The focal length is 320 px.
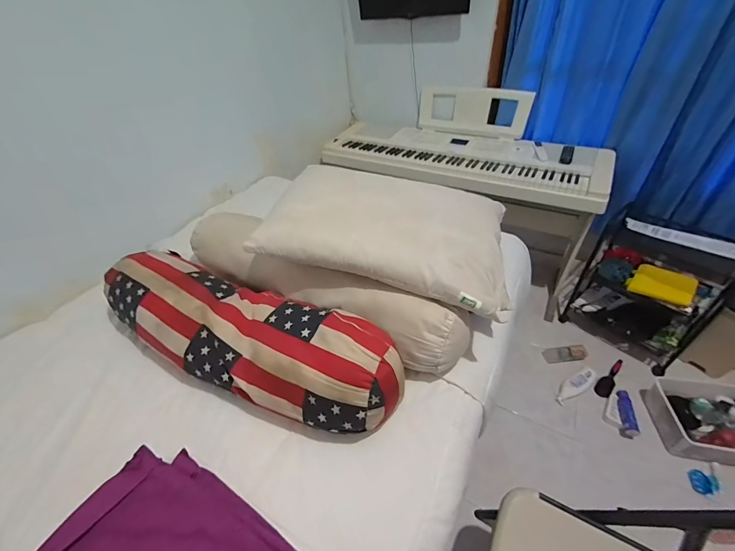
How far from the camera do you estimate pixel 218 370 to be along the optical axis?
0.668 metres

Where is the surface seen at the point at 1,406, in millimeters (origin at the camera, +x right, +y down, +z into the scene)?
(-840, 301, 728)

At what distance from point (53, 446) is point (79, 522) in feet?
0.833

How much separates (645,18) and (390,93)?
1091 mm

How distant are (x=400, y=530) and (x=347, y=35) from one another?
2.098m

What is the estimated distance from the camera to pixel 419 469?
0.592 metres

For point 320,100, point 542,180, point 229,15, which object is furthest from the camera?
point 320,100

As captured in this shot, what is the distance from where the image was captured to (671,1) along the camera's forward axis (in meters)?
1.059

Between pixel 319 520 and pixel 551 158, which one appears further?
pixel 551 158

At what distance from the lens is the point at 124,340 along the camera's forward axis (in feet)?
2.743

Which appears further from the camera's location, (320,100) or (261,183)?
(320,100)

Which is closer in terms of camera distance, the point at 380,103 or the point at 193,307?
the point at 193,307

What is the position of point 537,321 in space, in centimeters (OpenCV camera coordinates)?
(88.2, 23.6, 164.1)

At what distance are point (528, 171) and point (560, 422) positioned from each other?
1069 millimetres

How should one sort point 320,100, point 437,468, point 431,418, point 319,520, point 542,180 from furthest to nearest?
point 320,100 → point 542,180 → point 431,418 → point 437,468 → point 319,520

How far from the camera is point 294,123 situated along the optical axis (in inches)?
80.81

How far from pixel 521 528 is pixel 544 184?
1174mm

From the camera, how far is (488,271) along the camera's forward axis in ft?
2.178

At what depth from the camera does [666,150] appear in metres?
1.299

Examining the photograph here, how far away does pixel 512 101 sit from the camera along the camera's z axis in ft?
4.940

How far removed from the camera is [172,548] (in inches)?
19.77

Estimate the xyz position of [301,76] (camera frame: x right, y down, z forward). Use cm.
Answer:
(-39.5, -118.7, 189.2)

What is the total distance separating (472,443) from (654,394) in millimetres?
1011
